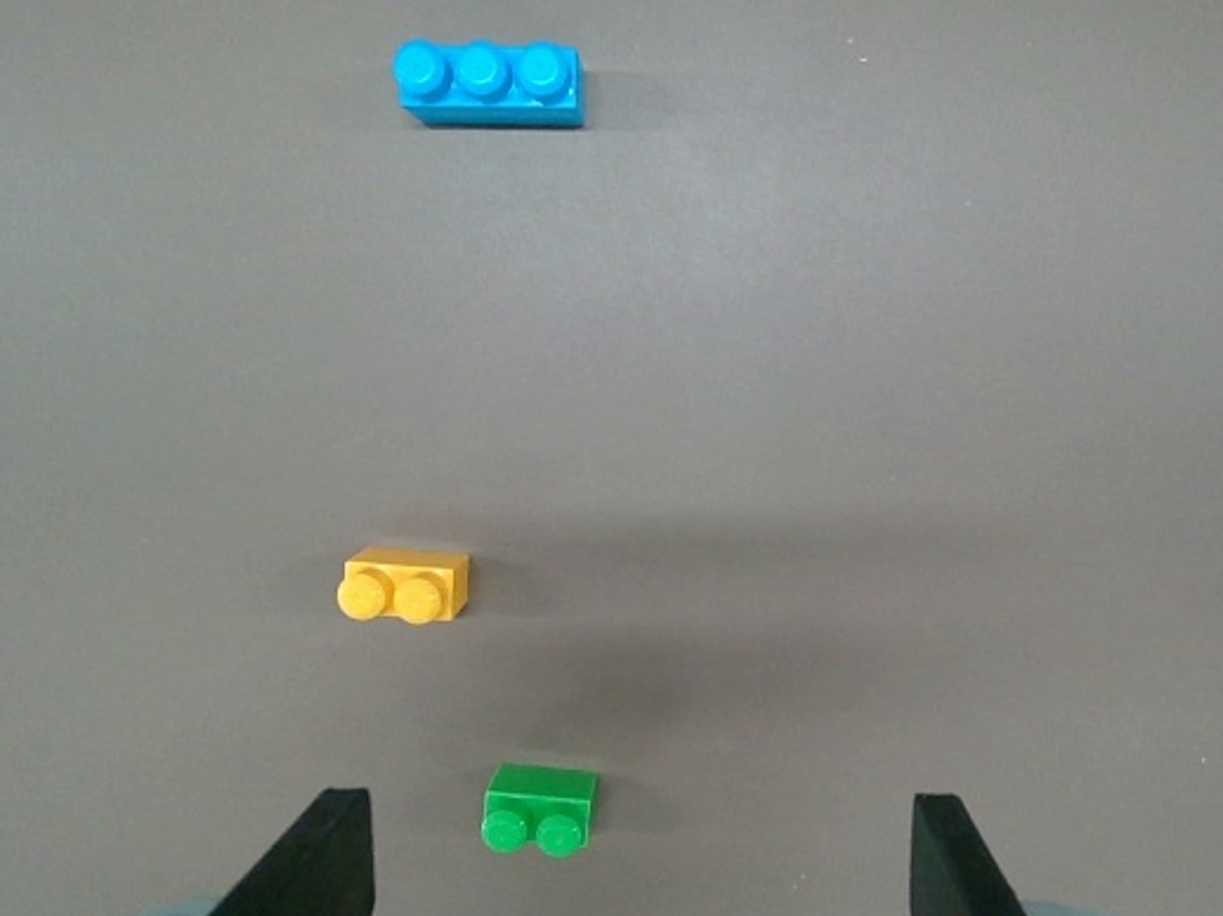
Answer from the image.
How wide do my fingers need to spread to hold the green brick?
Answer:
6.5 centimeters
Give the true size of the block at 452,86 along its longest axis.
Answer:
9.4 centimeters
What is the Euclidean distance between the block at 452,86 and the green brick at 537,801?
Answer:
40.5 centimeters
